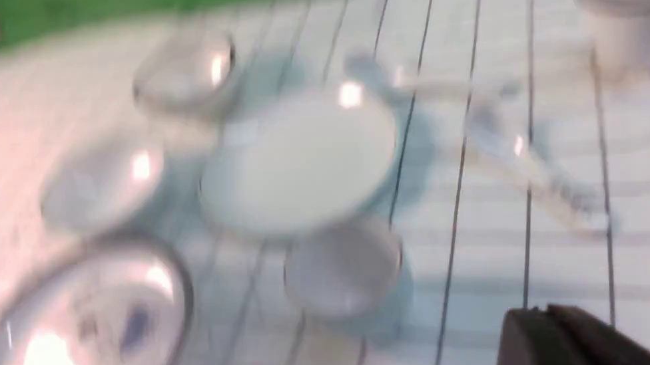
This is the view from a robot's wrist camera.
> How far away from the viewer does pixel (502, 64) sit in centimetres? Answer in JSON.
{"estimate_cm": 51.1}
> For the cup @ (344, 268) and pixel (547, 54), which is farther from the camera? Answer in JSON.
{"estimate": "pixel (547, 54)"}
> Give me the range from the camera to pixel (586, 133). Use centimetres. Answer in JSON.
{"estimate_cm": 43.6}
